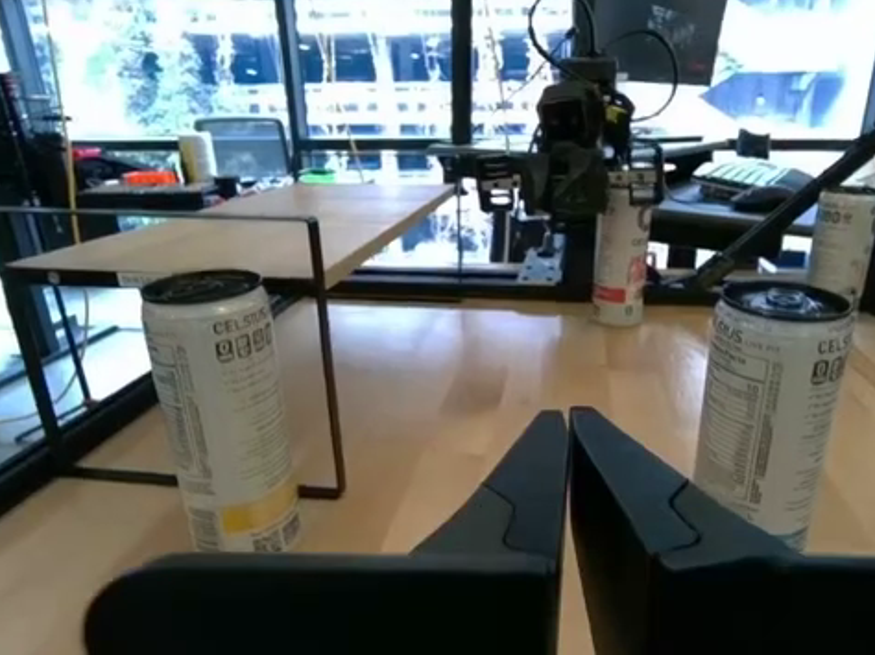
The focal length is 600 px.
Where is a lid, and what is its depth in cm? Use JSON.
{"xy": [203, 286], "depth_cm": 28.8}
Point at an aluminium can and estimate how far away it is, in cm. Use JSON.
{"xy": [848, 205], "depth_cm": 59.5}
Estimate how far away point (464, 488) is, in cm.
39.7
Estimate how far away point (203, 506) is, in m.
0.30
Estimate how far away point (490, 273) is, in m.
0.82
